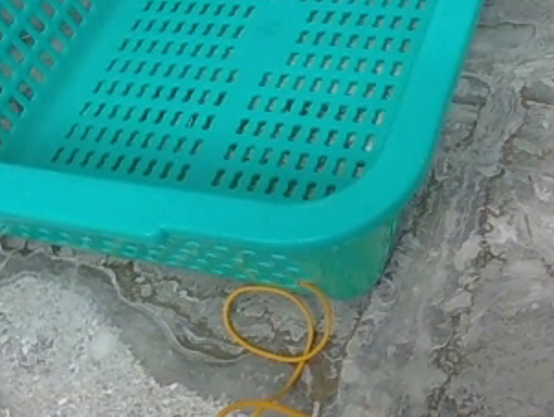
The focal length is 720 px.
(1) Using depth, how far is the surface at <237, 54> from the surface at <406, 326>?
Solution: 7.0 in
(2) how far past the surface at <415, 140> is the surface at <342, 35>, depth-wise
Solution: 7.2 in
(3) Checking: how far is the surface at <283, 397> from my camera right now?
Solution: 10.5 in
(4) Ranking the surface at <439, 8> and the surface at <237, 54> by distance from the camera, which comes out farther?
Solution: The surface at <237, 54>
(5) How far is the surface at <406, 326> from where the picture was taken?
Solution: 10.6 in
